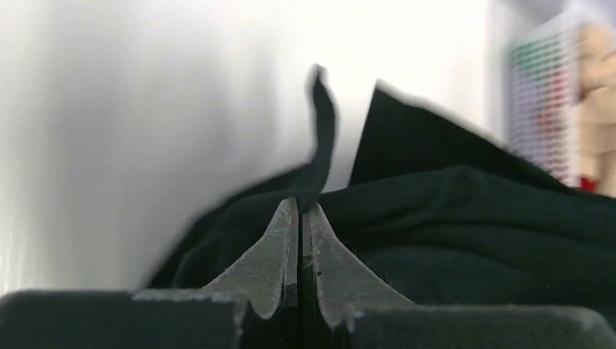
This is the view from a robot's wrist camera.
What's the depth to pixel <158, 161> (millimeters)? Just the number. 340
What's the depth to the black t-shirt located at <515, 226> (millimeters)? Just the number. 350
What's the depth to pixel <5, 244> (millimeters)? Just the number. 276
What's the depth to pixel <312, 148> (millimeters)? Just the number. 434
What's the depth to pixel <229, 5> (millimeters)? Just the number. 387
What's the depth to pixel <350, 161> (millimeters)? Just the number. 466
